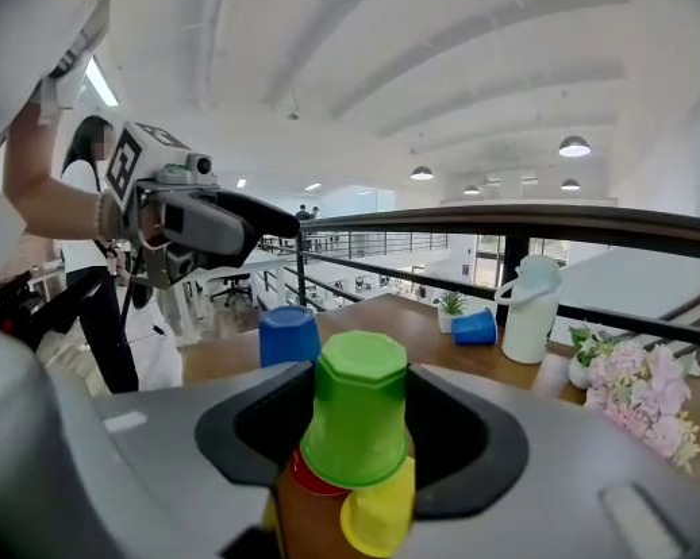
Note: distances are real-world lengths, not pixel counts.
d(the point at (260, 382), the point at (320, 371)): 36 millimetres
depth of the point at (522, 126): 2677 millimetres
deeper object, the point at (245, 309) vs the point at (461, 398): the point at (245, 309)
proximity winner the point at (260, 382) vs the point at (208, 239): the point at (260, 382)
